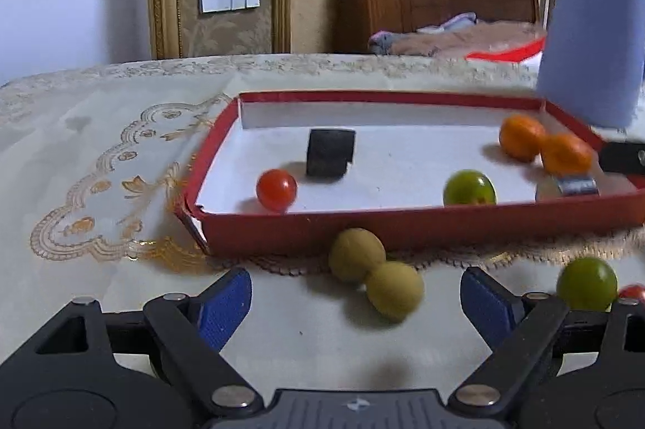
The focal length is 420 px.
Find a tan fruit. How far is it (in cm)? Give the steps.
Pixel: (355, 252)
Edges: (332, 273), (375, 236)
Size in pixels = sqrt((375 - 332)^2 + (273 - 236)^2) = 57 px
True size: about 2.8 cm
Distance = focal length * true size / size in pixels = 420 * 2.8 / 57 = 20.6 cm
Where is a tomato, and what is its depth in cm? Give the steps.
Pixel: (275, 186)
Edges: (261, 204), (291, 175)
Size in pixels = sqrt((291 - 261)^2 + (204 - 175)^2) = 42 px
True size: about 2.6 cm
Distance = focal length * true size / size in pixels = 420 * 2.6 / 42 = 26.0 cm
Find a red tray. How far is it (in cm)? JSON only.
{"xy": [414, 139], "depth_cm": 37.1}
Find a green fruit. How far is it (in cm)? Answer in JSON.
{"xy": [587, 282], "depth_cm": 17.8}
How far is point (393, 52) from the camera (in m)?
1.170
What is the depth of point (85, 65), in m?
0.790
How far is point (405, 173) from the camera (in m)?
0.317
